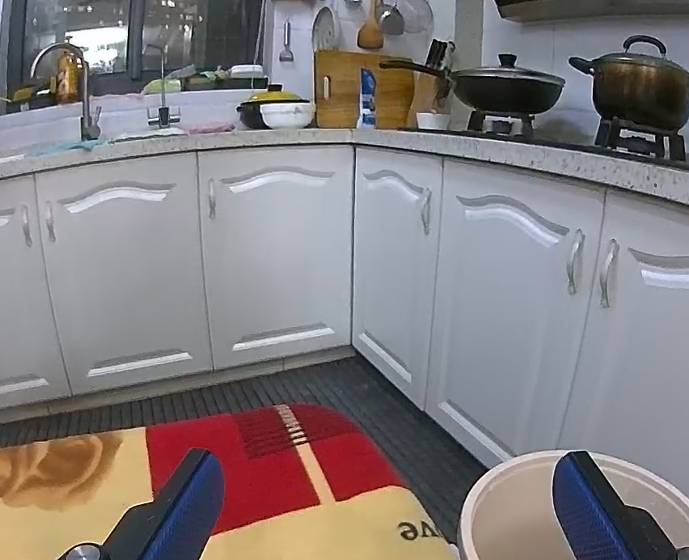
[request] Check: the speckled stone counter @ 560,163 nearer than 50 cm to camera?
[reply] No
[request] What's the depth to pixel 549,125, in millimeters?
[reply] 1435 mm
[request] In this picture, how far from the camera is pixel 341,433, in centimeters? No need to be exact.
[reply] 43 cm
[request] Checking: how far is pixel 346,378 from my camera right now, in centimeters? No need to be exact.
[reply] 154 cm
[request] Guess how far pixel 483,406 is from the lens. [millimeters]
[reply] 1040 mm
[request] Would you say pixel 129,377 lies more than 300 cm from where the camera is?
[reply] No
